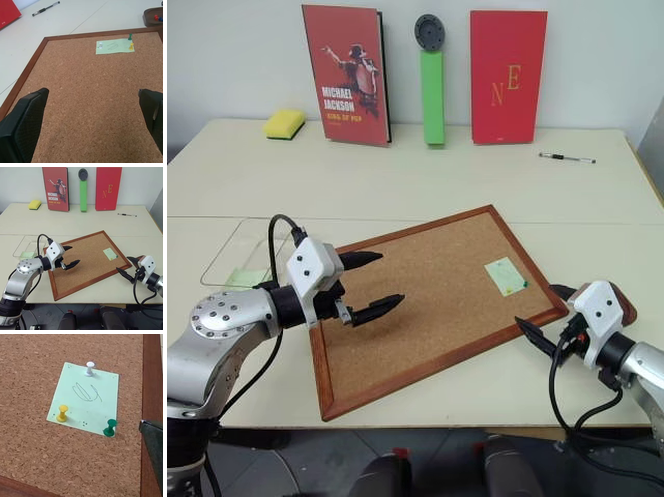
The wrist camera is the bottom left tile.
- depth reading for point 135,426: 201mm
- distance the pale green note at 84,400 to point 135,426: 43mm
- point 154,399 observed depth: 224mm
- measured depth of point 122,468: 172mm
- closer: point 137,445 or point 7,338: Point 137,445
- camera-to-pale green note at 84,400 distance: 206mm
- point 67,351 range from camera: 249mm
